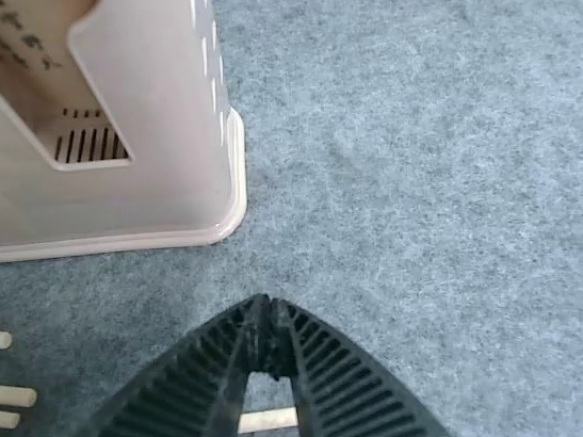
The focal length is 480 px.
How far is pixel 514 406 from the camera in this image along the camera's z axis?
0.159m

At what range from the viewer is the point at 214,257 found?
18.8 cm

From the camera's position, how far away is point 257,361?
0.114 m

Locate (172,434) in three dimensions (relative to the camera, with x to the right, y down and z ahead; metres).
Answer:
(-0.020, 0.036, 0.082)

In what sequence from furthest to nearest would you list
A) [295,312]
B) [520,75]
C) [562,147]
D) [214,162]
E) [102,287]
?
[520,75]
[562,147]
[102,287]
[214,162]
[295,312]

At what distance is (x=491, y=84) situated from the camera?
0.228 metres

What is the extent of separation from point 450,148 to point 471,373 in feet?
0.314

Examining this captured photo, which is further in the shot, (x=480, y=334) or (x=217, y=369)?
(x=480, y=334)

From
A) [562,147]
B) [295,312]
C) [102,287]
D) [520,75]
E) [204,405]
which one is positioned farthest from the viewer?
[520,75]

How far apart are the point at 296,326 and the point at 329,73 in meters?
0.153

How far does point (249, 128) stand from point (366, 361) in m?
0.142

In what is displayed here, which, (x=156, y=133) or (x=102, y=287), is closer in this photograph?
(x=156, y=133)

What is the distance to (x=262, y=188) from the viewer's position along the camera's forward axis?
202 millimetres

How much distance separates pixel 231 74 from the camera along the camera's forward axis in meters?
0.234

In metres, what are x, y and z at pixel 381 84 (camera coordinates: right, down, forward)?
(0.043, -0.064, 0.229)

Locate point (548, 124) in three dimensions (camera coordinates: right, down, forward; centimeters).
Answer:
(11.6, -4.3, 21.5)

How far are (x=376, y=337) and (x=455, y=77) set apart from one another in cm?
13.5

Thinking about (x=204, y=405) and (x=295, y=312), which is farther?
(x=295, y=312)

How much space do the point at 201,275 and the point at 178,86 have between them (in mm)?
83

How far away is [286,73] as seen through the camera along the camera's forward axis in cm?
23.4

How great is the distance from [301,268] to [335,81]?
9.8 cm

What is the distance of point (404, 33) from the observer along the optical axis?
9.66 inches

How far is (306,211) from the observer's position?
7.71 inches
